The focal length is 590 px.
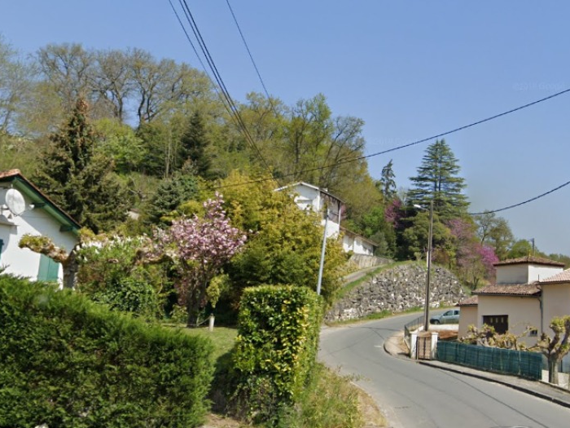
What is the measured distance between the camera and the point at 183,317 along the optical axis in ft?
85.4

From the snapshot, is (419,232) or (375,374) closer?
(375,374)

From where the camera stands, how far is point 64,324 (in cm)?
863

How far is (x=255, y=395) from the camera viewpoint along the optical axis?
33.4ft

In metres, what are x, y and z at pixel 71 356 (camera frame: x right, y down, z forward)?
(-2.90, 1.96, 8.51)

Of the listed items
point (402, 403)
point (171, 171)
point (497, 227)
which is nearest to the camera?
point (402, 403)

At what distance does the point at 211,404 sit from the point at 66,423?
230 centimetres

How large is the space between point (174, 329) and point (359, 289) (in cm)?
4054

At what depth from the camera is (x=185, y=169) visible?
4595 centimetres

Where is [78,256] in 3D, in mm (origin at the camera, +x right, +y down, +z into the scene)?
(-5737, 1194, 17392)

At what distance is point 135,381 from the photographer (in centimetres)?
851

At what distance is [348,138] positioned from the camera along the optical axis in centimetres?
6285

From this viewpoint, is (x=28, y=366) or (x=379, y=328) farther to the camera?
(x=379, y=328)

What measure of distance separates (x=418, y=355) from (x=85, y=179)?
20.2 meters

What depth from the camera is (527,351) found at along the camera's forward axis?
2296cm

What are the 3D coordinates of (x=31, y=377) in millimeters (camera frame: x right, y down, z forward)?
(-3435, 2233, 8549)

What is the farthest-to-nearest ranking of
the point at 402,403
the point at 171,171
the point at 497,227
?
the point at 497,227
the point at 171,171
the point at 402,403

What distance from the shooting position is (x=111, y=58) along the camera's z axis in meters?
59.3

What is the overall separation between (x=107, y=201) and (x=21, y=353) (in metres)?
26.1

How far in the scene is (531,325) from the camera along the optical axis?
103ft

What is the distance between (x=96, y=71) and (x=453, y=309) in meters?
40.5

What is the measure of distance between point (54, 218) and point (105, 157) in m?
12.1
